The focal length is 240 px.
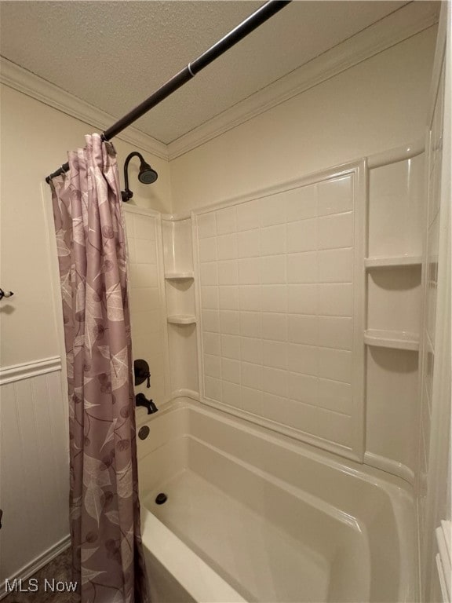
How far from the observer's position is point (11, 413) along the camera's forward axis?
3.42 feet

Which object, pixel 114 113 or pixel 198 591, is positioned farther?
pixel 114 113

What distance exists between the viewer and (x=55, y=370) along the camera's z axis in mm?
1166

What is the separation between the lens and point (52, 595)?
1.04 m

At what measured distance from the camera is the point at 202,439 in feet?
5.14

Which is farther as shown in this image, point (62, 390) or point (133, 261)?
point (133, 261)

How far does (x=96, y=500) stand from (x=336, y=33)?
6.61 feet

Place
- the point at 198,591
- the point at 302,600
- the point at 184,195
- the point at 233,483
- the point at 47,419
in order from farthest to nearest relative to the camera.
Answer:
the point at 184,195 → the point at 233,483 → the point at 47,419 → the point at 302,600 → the point at 198,591

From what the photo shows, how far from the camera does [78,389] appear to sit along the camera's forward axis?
3.13 feet

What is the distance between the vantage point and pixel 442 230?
0.41 m

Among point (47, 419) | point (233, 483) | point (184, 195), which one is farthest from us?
point (184, 195)

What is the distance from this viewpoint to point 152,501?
1.38 meters

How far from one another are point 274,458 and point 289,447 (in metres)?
0.11

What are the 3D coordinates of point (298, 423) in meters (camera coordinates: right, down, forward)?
(0.37, 0.63, 1.22)

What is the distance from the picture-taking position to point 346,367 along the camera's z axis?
107 cm

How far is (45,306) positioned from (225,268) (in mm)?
937

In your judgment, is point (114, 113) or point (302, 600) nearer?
point (302, 600)

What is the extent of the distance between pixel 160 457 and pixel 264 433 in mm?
703

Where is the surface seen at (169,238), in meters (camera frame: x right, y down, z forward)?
(-0.40, -0.45, 1.68)

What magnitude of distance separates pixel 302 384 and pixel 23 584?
61.4 inches

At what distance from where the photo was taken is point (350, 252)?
103 centimetres

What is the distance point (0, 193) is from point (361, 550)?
2.06 metres

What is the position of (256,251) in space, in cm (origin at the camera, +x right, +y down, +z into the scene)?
(17, -27, 130)
